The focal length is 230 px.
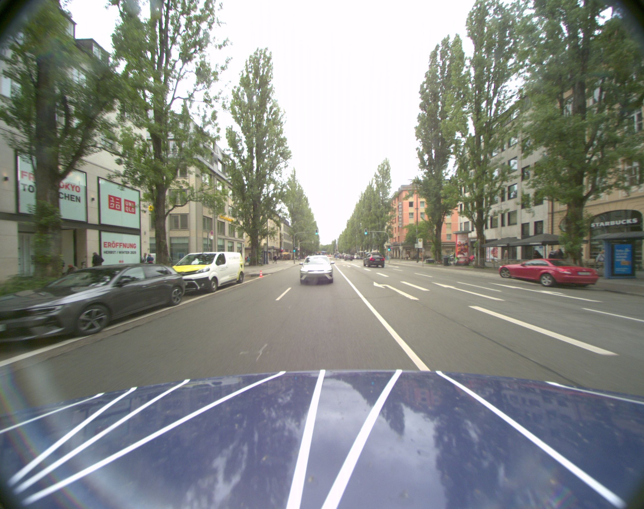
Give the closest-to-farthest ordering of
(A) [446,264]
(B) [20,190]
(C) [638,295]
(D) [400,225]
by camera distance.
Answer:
(C) [638,295], (B) [20,190], (A) [446,264], (D) [400,225]

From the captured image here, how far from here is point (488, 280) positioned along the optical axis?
45.0ft

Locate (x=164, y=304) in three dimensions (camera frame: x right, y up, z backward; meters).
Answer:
(-4.80, -1.42, -6.82)

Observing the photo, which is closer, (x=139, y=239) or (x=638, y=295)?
(x=638, y=295)

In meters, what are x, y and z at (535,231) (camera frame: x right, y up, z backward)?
(23.87, 2.93, -25.48)

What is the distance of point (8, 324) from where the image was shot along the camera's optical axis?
12.8 feet

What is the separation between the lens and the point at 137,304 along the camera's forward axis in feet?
19.2

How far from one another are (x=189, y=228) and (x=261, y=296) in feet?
87.5

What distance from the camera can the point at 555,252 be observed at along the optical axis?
2020cm

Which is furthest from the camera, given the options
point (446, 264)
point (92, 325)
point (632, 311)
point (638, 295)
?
point (446, 264)

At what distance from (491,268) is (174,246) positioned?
3800 cm

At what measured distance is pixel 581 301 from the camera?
26.3 ft

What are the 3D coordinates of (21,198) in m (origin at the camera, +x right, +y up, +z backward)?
(-17.21, 3.32, -12.88)

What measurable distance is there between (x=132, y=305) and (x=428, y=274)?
1775 cm

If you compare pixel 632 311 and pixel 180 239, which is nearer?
pixel 632 311

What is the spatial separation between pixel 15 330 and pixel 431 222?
35908 mm

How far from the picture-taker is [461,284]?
12.0 m

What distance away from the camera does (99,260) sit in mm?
15764

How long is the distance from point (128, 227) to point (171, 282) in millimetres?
17783

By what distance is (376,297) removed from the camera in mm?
8435

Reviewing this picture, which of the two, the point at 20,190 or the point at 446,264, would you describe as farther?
the point at 446,264

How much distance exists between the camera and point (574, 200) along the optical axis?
14.2 m

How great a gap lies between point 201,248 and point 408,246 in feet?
160
